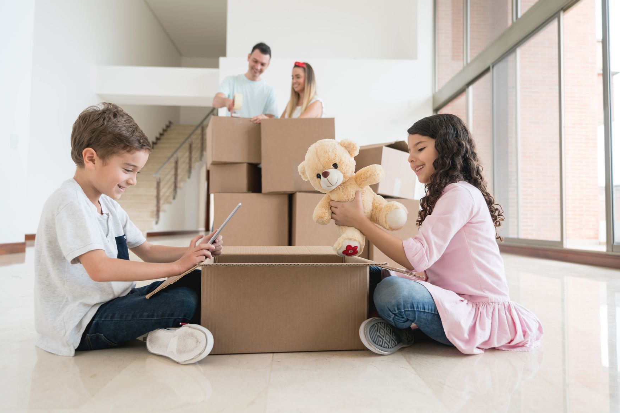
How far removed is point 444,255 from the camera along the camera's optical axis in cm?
116

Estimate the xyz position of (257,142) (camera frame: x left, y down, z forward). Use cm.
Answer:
(28, -34, 239)

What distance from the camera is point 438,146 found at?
1.19m

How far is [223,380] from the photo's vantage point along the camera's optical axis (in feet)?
2.93

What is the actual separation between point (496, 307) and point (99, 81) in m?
7.03

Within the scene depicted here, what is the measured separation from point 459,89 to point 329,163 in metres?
5.02

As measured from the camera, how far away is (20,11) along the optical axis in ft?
12.6

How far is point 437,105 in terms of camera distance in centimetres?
634

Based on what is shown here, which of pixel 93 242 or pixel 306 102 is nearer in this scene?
pixel 93 242

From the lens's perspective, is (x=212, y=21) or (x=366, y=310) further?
(x=212, y=21)

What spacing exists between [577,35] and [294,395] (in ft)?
12.5

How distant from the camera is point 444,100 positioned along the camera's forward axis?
6.08m

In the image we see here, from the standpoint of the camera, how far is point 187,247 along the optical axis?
133 cm

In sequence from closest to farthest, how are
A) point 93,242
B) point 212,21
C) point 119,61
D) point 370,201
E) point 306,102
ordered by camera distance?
point 93,242 < point 370,201 < point 306,102 < point 119,61 < point 212,21

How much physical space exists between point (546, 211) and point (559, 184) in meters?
0.31

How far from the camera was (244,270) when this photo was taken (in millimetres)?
1085

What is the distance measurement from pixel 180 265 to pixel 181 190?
7770 millimetres

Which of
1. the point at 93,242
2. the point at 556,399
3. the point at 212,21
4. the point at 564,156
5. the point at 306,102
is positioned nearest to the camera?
the point at 556,399

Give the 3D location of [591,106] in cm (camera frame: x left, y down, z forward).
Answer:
(-213, -75, 337)

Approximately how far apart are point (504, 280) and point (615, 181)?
2.48m

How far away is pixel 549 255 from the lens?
376cm

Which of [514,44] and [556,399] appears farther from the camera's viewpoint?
[514,44]

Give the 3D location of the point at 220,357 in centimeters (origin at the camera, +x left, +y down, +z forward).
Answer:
(21, 36, 106)
